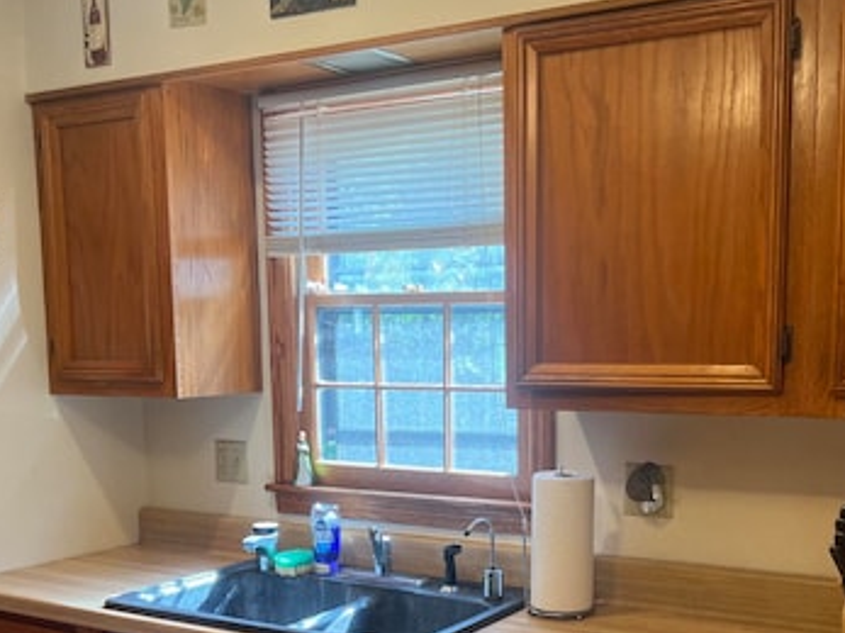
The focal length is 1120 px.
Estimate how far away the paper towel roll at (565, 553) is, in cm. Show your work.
Edge pixels: (561, 470), (561, 619)
Physical size ≈ 30.6 cm
Size in pixels = 619 − 470 = 149 px
Depth = focal length × physical size / size in pixels = 1120 × 30.6 / 149 = 230.0 cm
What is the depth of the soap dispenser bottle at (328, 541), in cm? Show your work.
Edge pixels: (325, 502), (325, 570)
Physical size ≈ 17.1 cm
Size in pixels = 570 − 502 = 68 px
Depth = focal length × physical size / size in pixels = 1120 × 17.1 / 68 = 281.6 cm
